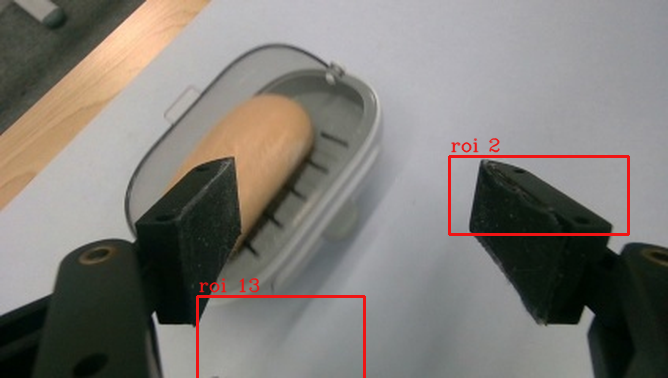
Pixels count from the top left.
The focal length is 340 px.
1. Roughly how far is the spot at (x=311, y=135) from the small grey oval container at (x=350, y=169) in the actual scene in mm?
29 millimetres
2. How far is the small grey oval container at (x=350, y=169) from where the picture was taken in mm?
170 millimetres
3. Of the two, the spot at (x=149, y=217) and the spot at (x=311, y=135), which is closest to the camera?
the spot at (x=149, y=217)
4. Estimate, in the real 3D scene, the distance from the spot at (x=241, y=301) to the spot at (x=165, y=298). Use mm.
120 millimetres
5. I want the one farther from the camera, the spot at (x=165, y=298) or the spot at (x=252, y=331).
the spot at (x=252, y=331)
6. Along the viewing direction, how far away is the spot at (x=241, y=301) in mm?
190 millimetres
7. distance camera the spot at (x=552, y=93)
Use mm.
216 millimetres
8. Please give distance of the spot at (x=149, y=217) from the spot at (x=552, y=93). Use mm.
238 millimetres
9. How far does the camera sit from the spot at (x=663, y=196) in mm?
198 millimetres
